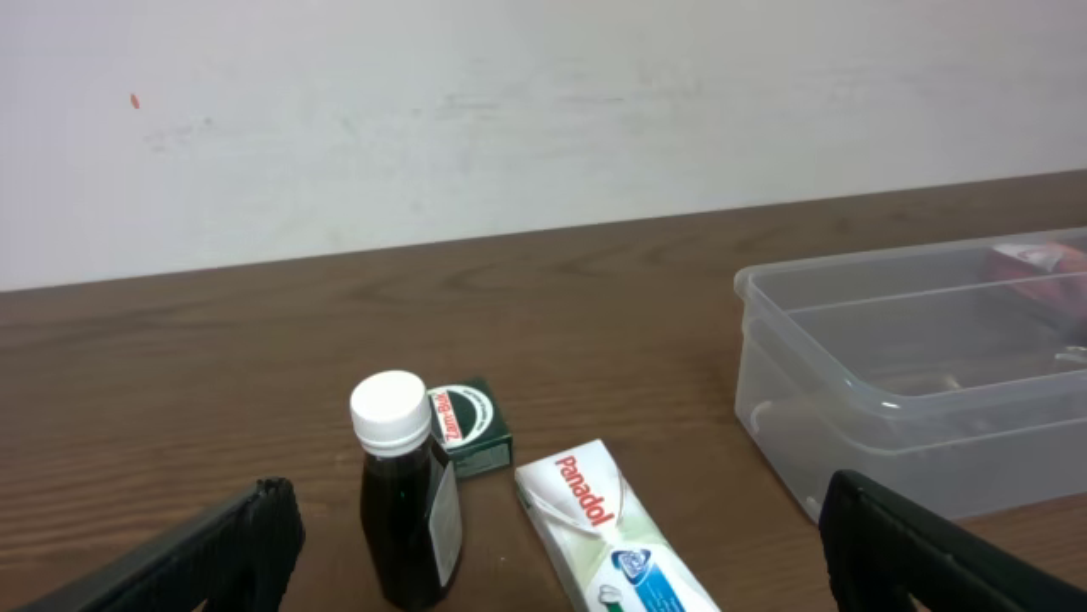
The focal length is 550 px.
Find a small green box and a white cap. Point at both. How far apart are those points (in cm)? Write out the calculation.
Small green box: pixel (469, 425), depth ≈ 32.0 cm
White cap: pixel (391, 402), depth ≈ 20.7 cm
Offset in the image plane ≈ 3.6 cm
Depth offset = 32.0 - 20.7 = 11.3 cm
Total distance = √(offset in the image plane² + depth offset²) = √(3.6² + 11.3²) = 11.9 cm
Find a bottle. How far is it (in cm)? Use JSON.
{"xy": [410, 504], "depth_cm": 21.9}
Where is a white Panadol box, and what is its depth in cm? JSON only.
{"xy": [624, 575], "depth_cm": 23.0}
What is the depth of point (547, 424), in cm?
35.6
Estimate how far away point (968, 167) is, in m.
0.728
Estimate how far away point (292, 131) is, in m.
0.527
